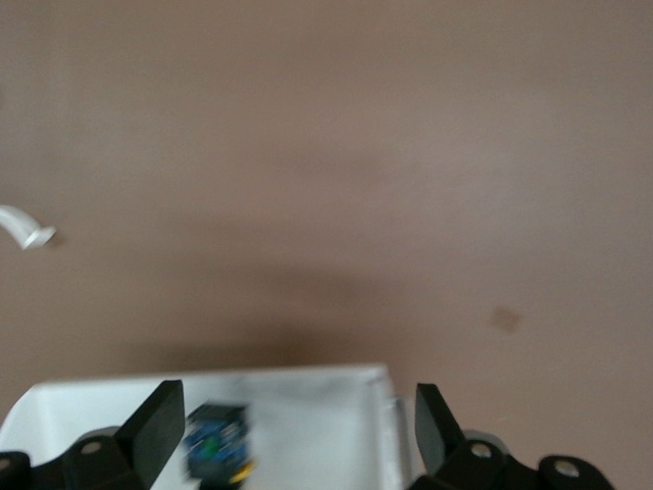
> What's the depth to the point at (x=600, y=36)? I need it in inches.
~16.1 in
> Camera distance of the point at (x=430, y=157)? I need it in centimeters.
~44.2 cm
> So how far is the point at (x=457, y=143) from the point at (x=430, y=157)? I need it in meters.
~0.033 m
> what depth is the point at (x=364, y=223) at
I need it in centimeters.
~45.8 cm
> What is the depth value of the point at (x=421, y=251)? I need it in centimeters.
~45.1 cm
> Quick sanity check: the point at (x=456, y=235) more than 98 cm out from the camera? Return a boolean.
false
